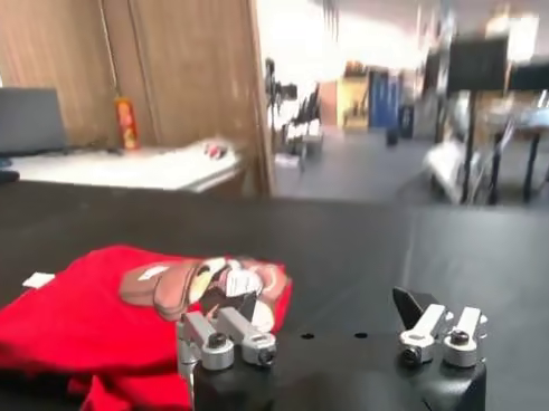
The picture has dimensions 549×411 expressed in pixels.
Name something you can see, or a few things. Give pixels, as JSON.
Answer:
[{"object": "shirt", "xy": [83, 318]}]

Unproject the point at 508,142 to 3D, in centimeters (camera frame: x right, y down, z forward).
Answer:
(127.4, -34.5, 188.9)

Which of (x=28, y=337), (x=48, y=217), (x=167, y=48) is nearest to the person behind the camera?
(x=28, y=337)

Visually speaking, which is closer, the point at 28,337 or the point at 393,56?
the point at 28,337

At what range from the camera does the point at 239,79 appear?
5.253 feet

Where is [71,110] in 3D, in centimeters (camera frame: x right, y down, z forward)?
(-101.5, -47.9, 194.7)

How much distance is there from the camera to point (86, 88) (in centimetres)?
196.2

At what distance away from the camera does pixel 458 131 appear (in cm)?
354.5

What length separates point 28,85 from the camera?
6.148ft

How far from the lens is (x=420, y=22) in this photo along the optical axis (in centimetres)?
586.3

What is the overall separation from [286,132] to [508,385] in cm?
582.6

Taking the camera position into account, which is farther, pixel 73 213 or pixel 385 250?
pixel 73 213

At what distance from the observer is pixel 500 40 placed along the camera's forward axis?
5.944ft

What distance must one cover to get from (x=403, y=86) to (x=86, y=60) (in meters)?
5.579

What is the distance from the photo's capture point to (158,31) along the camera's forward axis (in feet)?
5.256

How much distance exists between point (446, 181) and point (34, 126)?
2784mm

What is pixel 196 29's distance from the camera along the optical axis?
1572mm

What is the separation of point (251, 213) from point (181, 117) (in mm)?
1147
